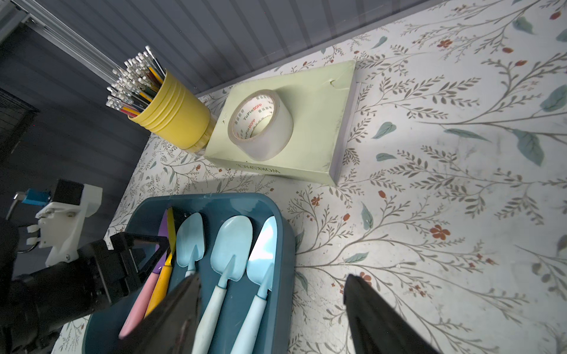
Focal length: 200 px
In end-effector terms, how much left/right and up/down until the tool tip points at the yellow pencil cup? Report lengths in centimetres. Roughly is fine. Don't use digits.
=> Left by nineteen centimetres, then up by one centimetre
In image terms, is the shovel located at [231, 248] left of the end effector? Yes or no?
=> Yes
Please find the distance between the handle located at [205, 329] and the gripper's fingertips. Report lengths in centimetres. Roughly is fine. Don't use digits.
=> Twenty-four centimetres
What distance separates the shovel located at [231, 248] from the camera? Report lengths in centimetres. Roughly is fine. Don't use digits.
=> Thirty-one centimetres
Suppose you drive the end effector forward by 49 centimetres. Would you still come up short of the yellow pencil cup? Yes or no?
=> No
